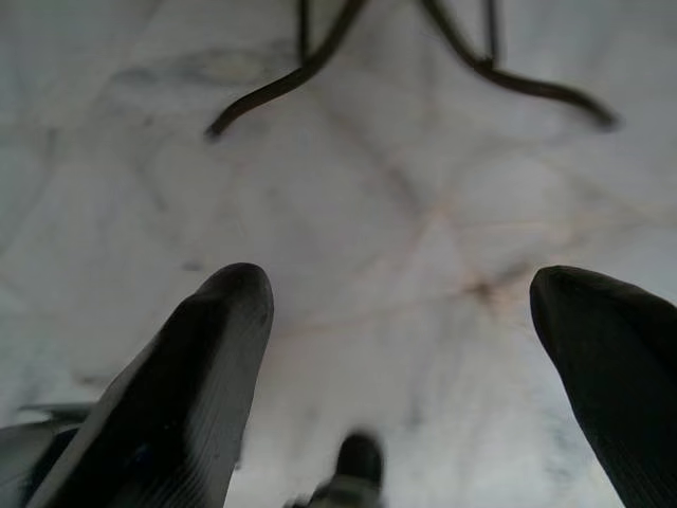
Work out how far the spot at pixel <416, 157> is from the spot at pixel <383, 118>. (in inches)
approx. 4.1 inches
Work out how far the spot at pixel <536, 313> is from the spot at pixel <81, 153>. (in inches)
approx. 36.4 inches
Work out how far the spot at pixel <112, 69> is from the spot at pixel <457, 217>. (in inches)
approx. 28.2 inches
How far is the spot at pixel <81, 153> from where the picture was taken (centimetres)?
approx. 82.1 centimetres
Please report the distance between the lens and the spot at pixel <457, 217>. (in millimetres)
approx. 682 millimetres
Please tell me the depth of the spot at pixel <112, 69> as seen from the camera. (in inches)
approx. 32.6 inches
